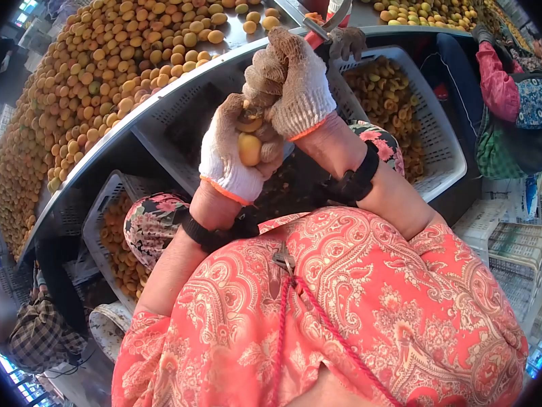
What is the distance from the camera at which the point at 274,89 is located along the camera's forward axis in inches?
7.61

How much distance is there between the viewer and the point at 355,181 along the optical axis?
0.693 feet

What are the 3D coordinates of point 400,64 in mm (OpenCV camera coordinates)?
(492, -519, 538)

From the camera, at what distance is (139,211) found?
1.124 feet

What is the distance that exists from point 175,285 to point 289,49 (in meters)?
0.285

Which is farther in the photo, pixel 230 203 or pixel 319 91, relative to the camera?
pixel 230 203

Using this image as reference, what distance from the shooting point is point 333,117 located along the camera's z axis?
0.191 metres

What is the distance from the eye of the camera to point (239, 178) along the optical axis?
22.0 cm

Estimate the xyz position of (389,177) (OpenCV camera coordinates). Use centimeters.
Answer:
(13.4, -2.9, 20.8)

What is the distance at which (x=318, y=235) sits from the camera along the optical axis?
7.92 inches

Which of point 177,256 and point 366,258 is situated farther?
point 177,256

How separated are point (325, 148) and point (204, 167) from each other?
5.22 inches

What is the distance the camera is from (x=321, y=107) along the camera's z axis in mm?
182

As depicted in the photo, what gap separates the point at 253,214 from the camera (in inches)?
30.78

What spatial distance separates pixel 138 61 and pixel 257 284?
0.668 meters

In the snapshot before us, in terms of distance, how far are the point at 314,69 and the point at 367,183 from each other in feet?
0.433

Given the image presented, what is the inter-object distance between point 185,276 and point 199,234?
0.055 m

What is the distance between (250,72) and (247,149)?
86 millimetres

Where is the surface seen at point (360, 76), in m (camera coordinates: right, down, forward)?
(0.321, -0.453, 0.591)

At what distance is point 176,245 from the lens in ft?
0.756
